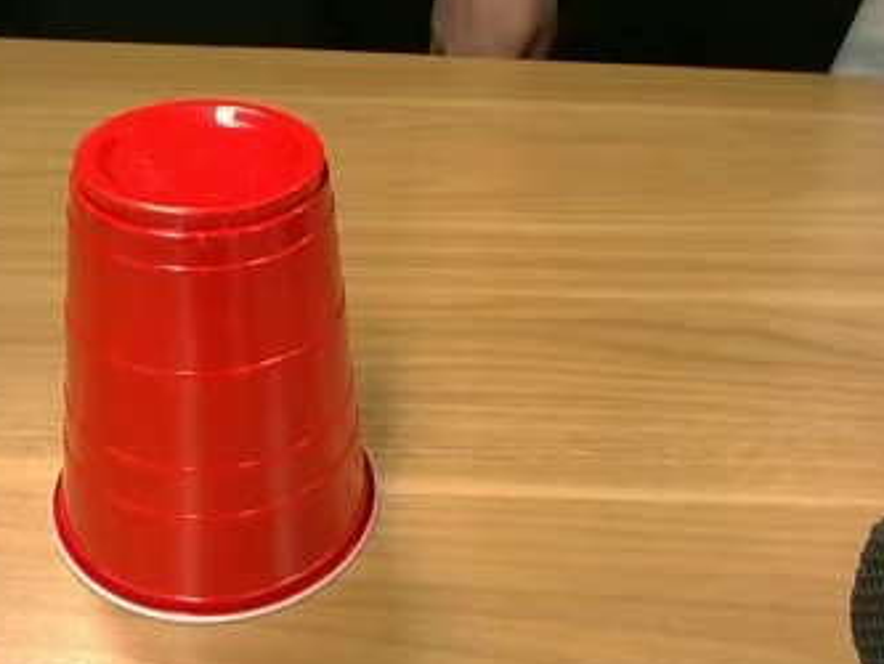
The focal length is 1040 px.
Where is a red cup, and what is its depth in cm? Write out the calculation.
Pixel: (219, 479)
Endpoints: (213, 102), (213, 617)
Span in the image = 617 - 102 = 515 px
Real span ≈ 13.4 cm
Distance = focal length * real span / span in the image = 1040 * 13.4 / 515 = 27.1 cm
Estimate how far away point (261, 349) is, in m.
0.241
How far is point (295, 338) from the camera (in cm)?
24.7
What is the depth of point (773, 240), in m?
0.446
